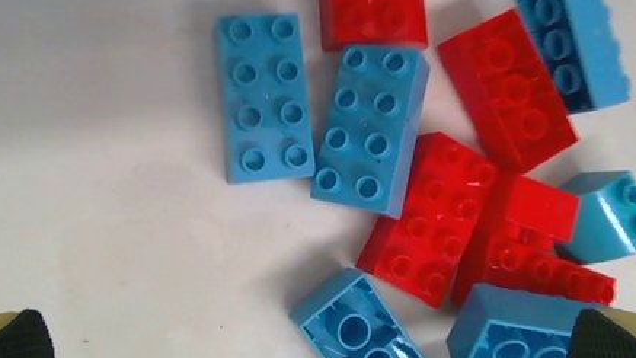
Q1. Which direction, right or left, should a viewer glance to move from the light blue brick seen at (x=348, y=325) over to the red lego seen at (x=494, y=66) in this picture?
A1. right

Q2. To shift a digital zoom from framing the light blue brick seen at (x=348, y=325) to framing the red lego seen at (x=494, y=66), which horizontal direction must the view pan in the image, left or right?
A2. right

